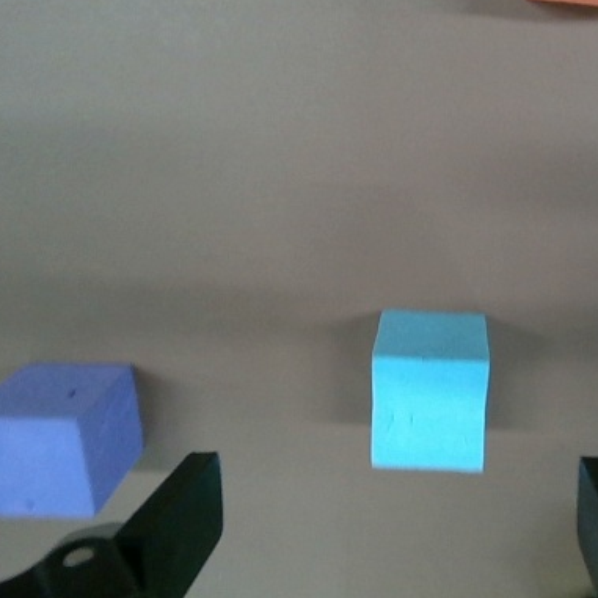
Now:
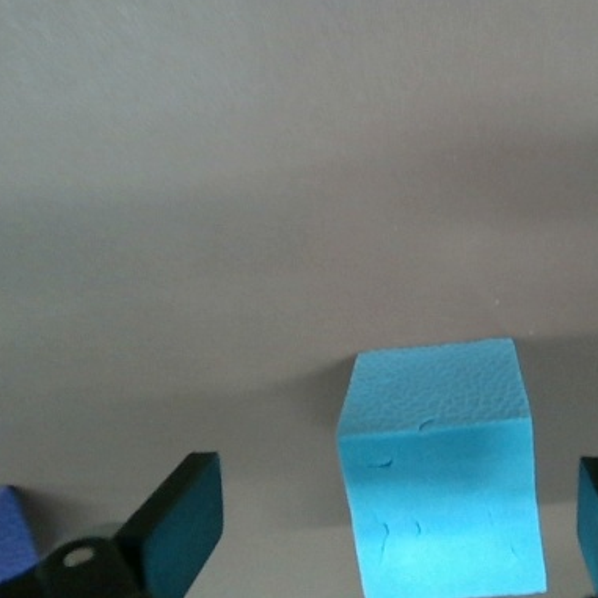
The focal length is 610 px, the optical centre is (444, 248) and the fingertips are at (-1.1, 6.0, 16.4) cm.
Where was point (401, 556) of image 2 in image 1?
[398, 435]
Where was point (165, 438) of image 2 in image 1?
[245, 349]
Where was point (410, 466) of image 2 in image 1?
[412, 382]
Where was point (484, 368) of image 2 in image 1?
[464, 328]
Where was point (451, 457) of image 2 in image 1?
[437, 379]
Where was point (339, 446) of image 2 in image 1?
[372, 363]
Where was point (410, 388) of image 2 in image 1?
[416, 335]
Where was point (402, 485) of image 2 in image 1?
[406, 392]
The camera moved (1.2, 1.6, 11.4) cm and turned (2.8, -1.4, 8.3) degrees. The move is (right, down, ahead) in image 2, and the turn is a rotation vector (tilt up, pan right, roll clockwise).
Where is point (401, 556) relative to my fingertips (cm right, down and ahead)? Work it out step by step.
In image 1: (398, 435)
Lens distortion: small
Corrected for the turn = (398, 435) rotated by (-2.8, 1.4, -8.3) degrees = (442, 472)
Disparity in y = 472 − 556 = -84 px
Pixels from centre = 472 − 248 = 224 px
Depth = (focal length × move down − pixels from centre × move ahead) ÷ disparity = (610 × 1.6 − 224 × 11.4) ÷ (-84) = (976 − 2553.6) ÷ (-84) = -1577.6 ÷ (-84) = 18.8 cm
Right of the camera = (x − centre x) × depth ÷ focal length = (401 − 444) × 18.8 ÷ 610 = -1.3 cm
Down from the camera = (y − centre y) × depth ÷ focal length = (556 − 248) × 18.8 ÷ 610 = 9.5 cm
Offset = (right, down, depth) − fingertips = (-1.3, 9.5, 18.8) − (-1.1, 6.0, 16.4) = (-0.2, 3.5, 2.4) cm
Would closing now pinch that exact spot? no
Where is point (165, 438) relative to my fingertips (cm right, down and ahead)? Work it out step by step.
In image 1: (245, 349)
Lens distortion: small
Corrected for the turn = (245, 349) rotated by (-2.8, 1.4, -8.3) degrees = (278, 406)
Disparity in x = 278 − 165 = 113 px
Pixels from centre = 278 − 444 = -166 px
Depth = (focal length × move right − pixels from centre × move ahead) ÷ disparity = (610 × 1.2 − (-166) × 11.4) ÷ 113 = (732 − (-1892.4)) ÷ 113 = 2624.4 ÷ 113 = 23.2 cm
Right of the camera = (x − centre x) × depth ÷ focal length = (165 − 444) × 23.2 ÷ 610 = -10.6 cm
Down from the camera = (y − centre y) × depth ÷ focal length = (438 − 248) × 23.2 ÷ 610 = 7.2 cm
Offset = (right, down, depth) − fingertips = (-10.6, 7.2, 23.2) − (-1.1, 6.0, 16.4) = (-9.5, 1.2, 6.8) cm
Would closing now pinch that exact spot? no
